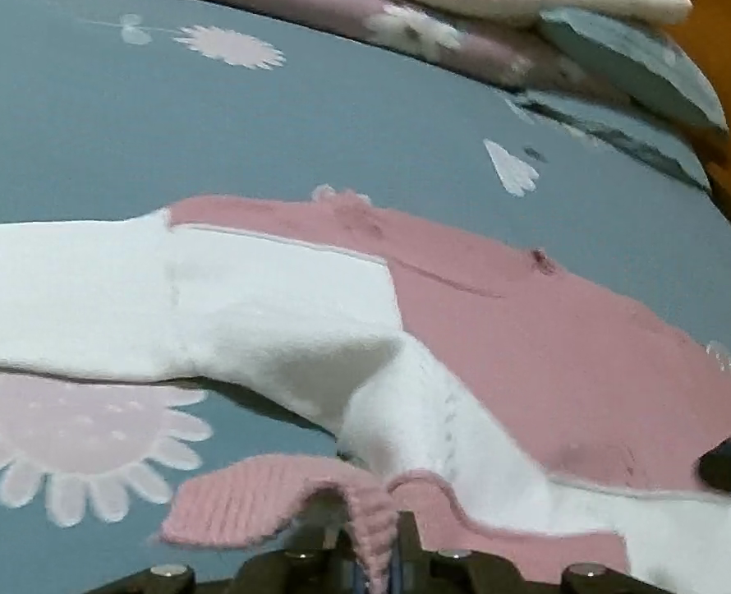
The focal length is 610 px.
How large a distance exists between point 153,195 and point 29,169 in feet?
0.36

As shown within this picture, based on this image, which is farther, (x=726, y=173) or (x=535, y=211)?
(x=726, y=173)

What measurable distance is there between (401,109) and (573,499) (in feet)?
1.86

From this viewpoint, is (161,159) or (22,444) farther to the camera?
(161,159)

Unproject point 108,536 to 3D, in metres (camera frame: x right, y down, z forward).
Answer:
(-0.122, 0.108, 0.252)

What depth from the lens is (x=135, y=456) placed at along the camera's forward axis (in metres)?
0.29

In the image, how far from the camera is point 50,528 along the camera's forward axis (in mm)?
244

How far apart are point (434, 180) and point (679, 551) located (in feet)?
1.42

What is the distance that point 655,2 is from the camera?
2.966ft

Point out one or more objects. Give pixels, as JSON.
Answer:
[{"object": "ribbed pink hem", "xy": [256, 498]}]

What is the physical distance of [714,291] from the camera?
28.26 inches

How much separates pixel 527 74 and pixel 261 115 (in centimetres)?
60.4

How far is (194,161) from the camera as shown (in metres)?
0.51

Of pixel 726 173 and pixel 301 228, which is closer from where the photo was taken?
pixel 301 228

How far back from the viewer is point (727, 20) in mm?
1182

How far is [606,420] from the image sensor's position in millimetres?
418

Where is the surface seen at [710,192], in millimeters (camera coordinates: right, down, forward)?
(677, -227, 1067)

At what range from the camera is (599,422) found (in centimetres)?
41.3
